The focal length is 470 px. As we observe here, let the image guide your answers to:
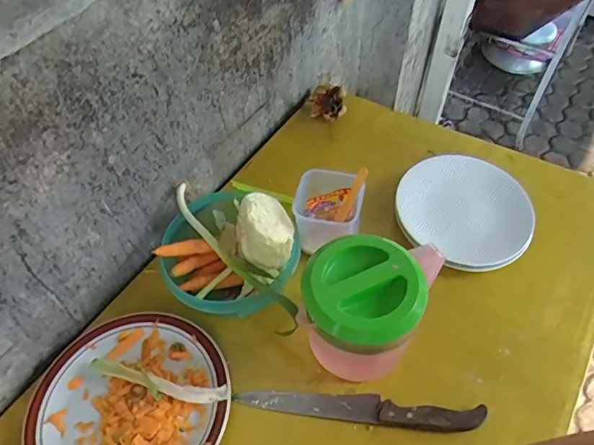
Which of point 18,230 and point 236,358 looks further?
point 236,358

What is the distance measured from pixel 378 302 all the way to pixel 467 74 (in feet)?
7.41

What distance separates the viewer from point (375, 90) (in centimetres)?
126.7

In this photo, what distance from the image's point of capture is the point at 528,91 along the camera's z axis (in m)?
2.40

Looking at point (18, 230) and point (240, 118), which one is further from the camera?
point (240, 118)

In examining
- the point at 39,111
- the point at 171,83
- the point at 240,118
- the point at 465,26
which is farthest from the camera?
the point at 465,26

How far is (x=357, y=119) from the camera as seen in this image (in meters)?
0.91

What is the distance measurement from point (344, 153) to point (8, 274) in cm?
58.3

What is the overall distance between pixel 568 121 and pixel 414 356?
2.05 metres

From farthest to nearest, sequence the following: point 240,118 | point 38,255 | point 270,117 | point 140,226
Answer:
point 270,117
point 240,118
point 140,226
point 38,255

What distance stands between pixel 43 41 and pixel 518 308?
66.4 cm

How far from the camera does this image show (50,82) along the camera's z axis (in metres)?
0.48

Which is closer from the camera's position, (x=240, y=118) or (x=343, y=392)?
(x=343, y=392)

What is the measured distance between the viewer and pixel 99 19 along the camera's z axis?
50.0 centimetres

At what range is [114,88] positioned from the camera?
55.2cm

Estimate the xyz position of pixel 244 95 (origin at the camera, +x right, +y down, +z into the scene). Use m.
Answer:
(-0.089, -0.216, 0.799)

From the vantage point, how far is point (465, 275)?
679 mm

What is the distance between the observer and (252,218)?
0.62 meters

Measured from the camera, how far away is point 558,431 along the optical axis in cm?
57.3

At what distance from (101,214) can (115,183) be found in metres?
0.05

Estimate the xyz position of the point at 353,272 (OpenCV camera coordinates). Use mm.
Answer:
(65, 58, 543)

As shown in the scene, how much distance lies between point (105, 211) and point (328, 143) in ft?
1.45

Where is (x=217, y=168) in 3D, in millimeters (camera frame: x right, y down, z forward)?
(-138, -93, 820)
